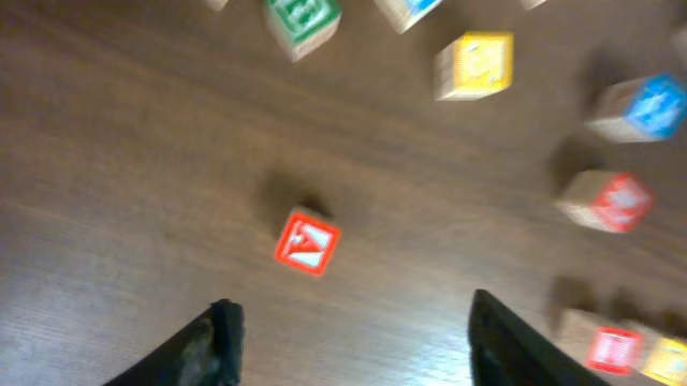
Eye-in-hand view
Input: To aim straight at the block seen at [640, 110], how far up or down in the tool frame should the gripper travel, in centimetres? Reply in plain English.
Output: Aligning the fingers with the block seen at [640, 110], as seen in the wrist camera, takes a vertical move of 2.4 centimeters up.
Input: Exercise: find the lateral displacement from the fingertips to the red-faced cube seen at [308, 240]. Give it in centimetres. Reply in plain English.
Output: Seen from the wrist camera, the red-faced cube seen at [308, 240] is offset from the fingertips by 2.0 centimeters to the left.
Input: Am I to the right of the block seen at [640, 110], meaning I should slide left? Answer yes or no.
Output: No.
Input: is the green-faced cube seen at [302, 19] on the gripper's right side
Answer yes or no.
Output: No.
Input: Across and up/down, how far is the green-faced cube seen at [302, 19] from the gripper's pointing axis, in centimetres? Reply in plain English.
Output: The alignment correction needed for the green-faced cube seen at [302, 19] in the end effector's frame is 2.2 centimeters to the left and 7.4 centimeters up.
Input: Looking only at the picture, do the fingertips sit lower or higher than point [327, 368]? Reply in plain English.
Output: The fingertips are higher in the picture.
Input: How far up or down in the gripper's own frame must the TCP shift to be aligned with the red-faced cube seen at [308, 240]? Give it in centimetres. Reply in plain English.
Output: The gripper's vertical error to the red-faced cube seen at [308, 240], expressed in its own frame, is 4.1 centimeters down.
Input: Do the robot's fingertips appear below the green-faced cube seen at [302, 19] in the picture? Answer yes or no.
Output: Yes.
